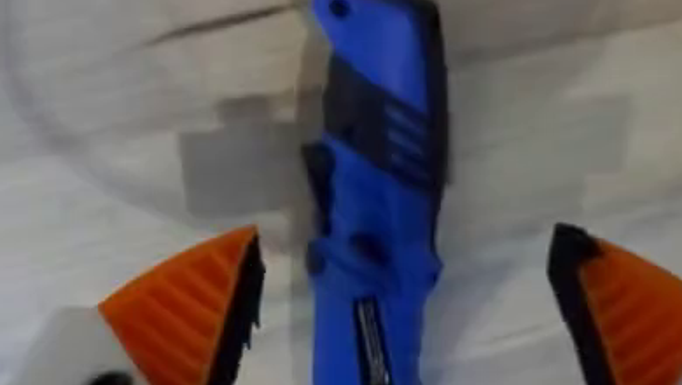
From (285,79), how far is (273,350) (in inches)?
4.95

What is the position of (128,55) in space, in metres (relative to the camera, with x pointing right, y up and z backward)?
(-0.075, 0.048, -0.237)

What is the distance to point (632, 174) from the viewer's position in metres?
0.284

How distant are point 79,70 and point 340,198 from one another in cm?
10.2

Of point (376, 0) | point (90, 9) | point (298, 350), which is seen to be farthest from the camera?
point (298, 350)

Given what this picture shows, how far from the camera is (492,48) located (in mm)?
253

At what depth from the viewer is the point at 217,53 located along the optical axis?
9.47 inches

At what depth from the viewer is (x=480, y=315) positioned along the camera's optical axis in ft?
0.997

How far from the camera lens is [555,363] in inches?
12.70

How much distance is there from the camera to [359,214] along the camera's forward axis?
233mm

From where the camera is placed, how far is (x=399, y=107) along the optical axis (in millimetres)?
219

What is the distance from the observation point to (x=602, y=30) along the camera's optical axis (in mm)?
256

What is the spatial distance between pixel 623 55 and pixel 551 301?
0.398 feet

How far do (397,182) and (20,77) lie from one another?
13.7 centimetres

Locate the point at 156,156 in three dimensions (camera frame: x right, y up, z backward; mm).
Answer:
(-70, 13, -253)

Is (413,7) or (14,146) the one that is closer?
(413,7)

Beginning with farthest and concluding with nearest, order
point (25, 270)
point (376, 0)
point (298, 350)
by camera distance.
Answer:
point (298, 350) > point (25, 270) > point (376, 0)

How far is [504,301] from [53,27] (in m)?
0.220

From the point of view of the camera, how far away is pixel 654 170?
0.285 m

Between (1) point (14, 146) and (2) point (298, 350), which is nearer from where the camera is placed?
(1) point (14, 146)

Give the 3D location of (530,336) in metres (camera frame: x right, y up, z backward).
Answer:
(0.096, -0.073, -0.314)

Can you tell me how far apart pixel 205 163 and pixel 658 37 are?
0.193 meters

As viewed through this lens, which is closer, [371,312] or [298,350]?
[371,312]
